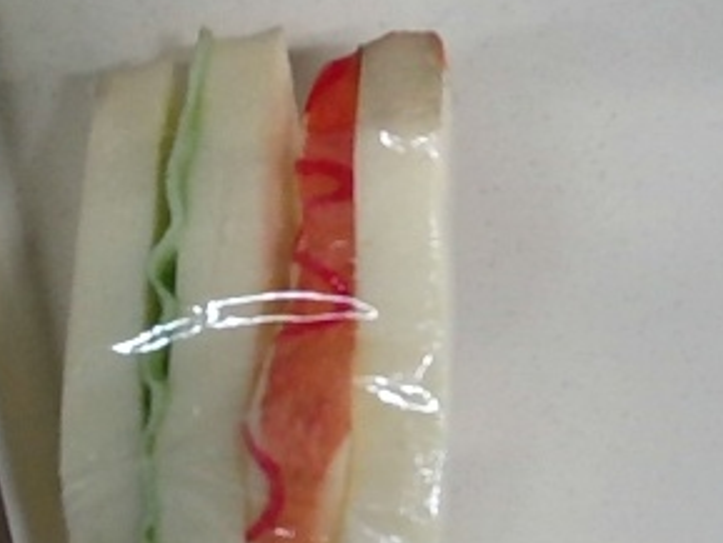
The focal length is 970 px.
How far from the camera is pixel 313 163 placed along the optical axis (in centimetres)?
12.4

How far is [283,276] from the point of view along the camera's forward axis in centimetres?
11.7

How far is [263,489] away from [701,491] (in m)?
0.132

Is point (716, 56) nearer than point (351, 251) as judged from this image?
No

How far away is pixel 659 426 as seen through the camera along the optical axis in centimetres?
19.9

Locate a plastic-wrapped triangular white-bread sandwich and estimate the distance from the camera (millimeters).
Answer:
(258, 459), 109 millimeters

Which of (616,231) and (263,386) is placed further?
(616,231)

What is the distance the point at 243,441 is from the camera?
109mm

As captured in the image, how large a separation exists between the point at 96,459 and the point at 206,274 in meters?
0.025

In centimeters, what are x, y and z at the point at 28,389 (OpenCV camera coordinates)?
(-5.9, 2.1, 16.9)

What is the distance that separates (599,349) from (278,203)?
92 mm

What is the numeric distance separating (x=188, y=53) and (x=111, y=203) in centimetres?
4.1

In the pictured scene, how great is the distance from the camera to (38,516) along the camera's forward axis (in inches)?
6.99

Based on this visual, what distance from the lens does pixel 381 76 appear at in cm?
13.0

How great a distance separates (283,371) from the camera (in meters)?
0.112

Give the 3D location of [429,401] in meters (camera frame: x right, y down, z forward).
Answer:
(0.008, 0.015, 0.114)

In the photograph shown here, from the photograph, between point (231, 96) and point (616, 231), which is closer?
point (231, 96)

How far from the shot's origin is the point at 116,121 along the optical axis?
0.422 ft
